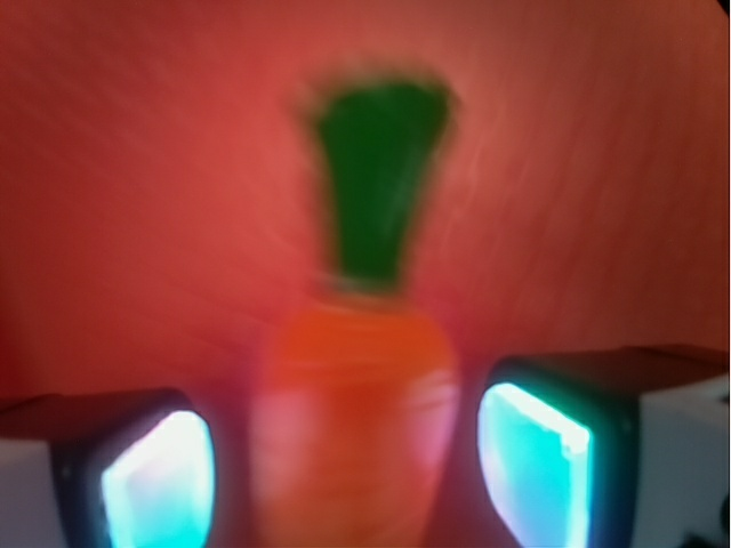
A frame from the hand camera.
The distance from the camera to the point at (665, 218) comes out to 0.081 metres.
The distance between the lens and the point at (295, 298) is 0.084 metres.
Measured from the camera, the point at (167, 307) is 0.087 metres away.
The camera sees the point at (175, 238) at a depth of 0.087 metres.
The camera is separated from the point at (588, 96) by 0.080 metres.
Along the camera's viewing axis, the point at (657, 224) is 0.081 metres out.
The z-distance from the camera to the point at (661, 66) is 0.079 metres.
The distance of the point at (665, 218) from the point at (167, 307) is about 0.117 metres.
